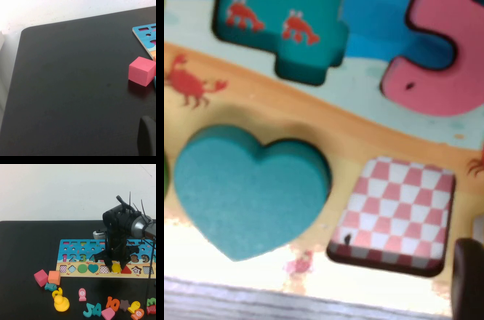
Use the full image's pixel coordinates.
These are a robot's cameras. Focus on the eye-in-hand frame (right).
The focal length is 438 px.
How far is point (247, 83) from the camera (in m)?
0.11
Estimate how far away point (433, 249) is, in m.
0.13
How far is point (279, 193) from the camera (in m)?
0.11
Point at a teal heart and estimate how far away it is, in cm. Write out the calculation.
Position in the image: (246, 190)
Opposite edges: (200, 132), (300, 232)
Size in the image = √((300 - 200)² + (232 - 132)²) = 141 px
Physical size ≈ 3.5 cm
Depth = focal length · physical size / size in the image = 438 · 3.5 / 141 = 10.9 cm
